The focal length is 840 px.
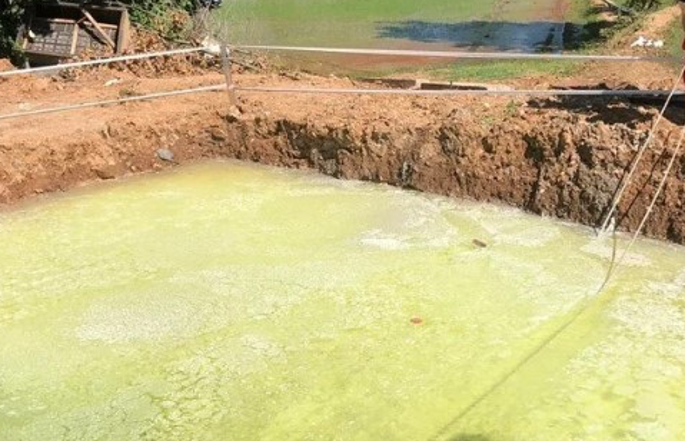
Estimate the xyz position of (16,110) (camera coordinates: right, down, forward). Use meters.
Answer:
(-3.45, -1.17, 9.23)

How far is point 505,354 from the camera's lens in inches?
182

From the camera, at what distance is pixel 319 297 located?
5.43m

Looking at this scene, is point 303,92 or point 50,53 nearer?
point 303,92

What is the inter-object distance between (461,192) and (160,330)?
301cm

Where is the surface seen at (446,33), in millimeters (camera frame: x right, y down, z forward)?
(2255, -4033, 17922)

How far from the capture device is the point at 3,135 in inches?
317

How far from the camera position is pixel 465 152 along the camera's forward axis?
7.07 meters

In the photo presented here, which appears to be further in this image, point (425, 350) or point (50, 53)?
point (50, 53)

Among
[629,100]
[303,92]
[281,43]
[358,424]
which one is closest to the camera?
[358,424]

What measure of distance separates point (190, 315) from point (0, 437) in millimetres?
1346

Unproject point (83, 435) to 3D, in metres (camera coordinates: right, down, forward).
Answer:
(-1.23, 1.03, 4.21)

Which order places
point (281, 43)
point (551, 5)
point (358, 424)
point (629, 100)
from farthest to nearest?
point (551, 5), point (281, 43), point (629, 100), point (358, 424)

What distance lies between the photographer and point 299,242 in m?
6.30

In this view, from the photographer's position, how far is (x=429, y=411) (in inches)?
164

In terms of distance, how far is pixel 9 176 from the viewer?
296 inches

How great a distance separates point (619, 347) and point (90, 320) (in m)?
3.15

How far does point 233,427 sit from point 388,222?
2.79 metres

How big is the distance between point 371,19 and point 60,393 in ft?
54.5

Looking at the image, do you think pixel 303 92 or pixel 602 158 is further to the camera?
pixel 303 92

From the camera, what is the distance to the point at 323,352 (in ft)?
15.7

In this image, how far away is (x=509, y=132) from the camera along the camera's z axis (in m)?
6.90

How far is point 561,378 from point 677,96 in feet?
11.3
